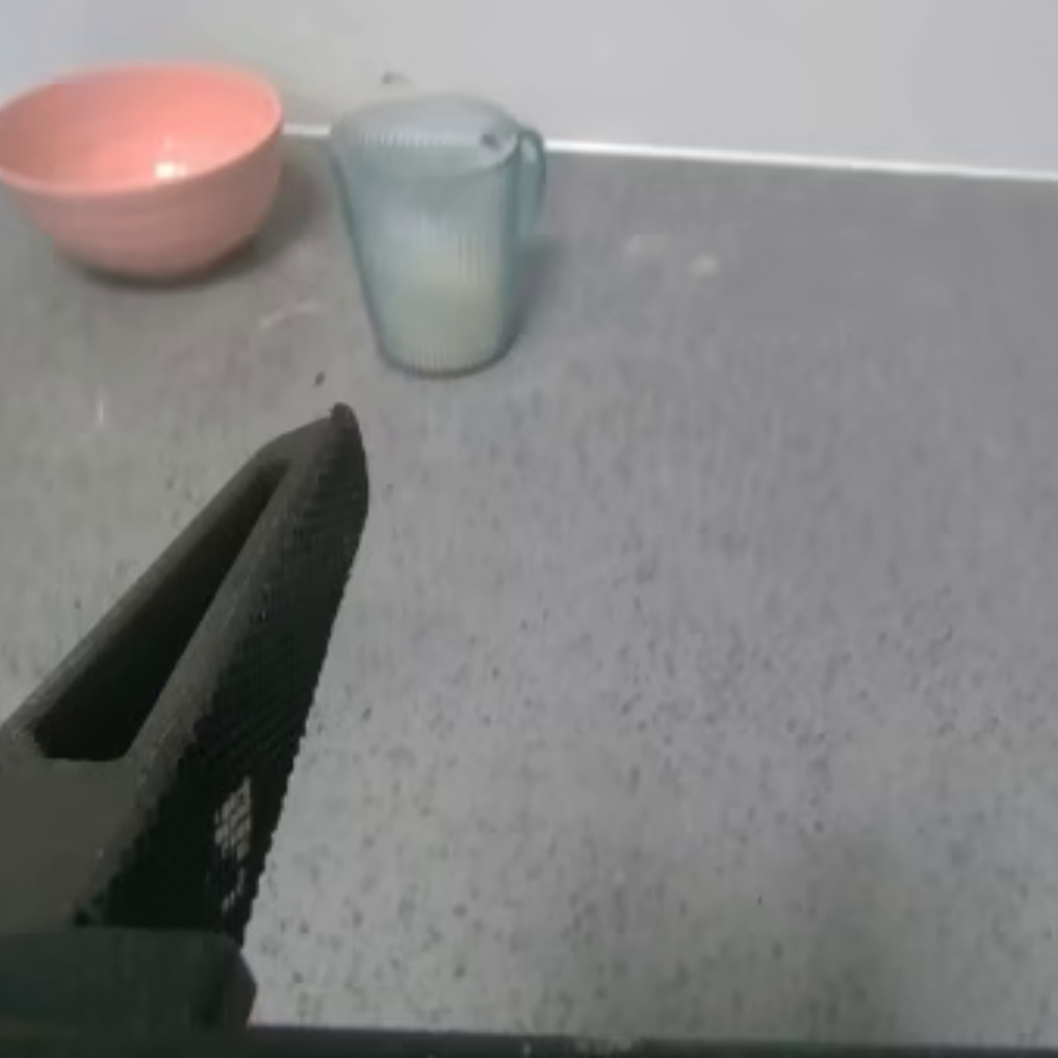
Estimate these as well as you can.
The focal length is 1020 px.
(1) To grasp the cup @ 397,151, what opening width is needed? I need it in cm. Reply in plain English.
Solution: The breadth of the cup @ 397,151 is about 7.8 centimeters.
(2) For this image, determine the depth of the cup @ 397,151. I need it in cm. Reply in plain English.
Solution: Looking through the camera, the cup @ 397,151 is about 47.0 centimeters away.
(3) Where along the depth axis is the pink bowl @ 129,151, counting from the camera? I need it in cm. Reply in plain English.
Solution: The distance from the camera to the pink bowl @ 129,151 is 56.3 centimeters.
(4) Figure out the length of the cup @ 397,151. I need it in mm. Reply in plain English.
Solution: Measured end to end, the cup @ 397,151 is approximately 129 millimeters.
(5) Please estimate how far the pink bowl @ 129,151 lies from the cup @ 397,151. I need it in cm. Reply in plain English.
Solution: Measured in 3D, the distance from the pink bowl @ 129,151 to the cup @ 397,151 is 20.0 centimeters.
